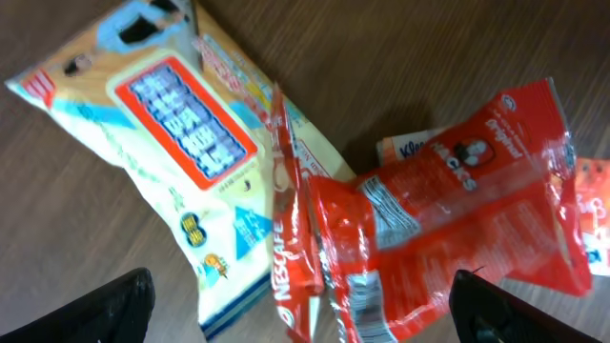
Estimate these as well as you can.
How should I move — left/right, up/down — so the gripper aims at the cream plastic pack @ [181, 133]? Roughly is fine. Tell me briefly.

About 7 centimetres to the left and 2 centimetres up.

If I'm looking through this camera, how far away is the cream plastic pack @ [181, 133]? Roughly is fine. Tell me briefly.

That's 18 centimetres.

